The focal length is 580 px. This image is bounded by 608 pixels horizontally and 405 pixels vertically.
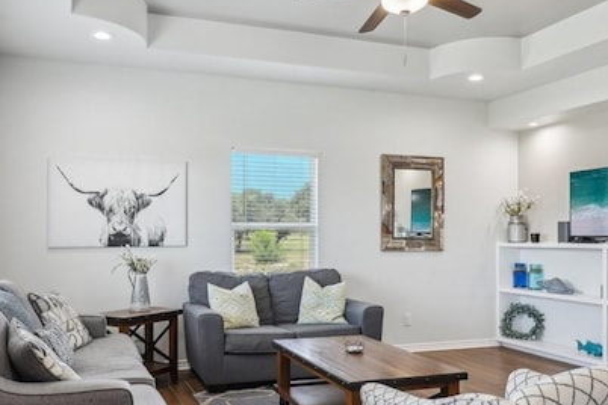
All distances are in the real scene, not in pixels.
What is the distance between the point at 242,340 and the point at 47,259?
1.79m

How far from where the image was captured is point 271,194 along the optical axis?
18.0ft

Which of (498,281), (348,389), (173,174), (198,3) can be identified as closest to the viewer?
(348,389)

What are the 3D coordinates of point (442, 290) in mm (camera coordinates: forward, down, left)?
(6079, 933, -1444)

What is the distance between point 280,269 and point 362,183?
1201 millimetres

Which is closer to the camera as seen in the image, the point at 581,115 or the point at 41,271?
the point at 41,271

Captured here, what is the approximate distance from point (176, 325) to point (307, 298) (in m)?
1.13

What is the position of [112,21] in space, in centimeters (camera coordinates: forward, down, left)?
(393, -122, 130)

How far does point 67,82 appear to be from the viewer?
15.8 ft

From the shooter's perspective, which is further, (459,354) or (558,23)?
(459,354)

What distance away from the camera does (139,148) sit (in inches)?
197

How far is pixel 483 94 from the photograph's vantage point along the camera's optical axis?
6035 millimetres

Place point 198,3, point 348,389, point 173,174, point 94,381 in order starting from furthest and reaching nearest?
point 173,174
point 198,3
point 348,389
point 94,381

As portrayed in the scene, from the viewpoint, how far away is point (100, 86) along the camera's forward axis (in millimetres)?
4908

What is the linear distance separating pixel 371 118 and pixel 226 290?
2373 mm

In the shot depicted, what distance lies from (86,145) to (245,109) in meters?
1.46

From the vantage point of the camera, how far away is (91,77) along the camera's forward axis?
4881mm

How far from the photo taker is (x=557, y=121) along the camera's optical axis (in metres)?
5.98

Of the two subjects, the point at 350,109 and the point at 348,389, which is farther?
the point at 350,109

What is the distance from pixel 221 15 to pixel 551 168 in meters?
3.72

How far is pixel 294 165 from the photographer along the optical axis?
5.57 meters

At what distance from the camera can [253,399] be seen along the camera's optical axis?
4.07 metres

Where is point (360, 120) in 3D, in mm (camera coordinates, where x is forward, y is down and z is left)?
(5826, -814, -558)
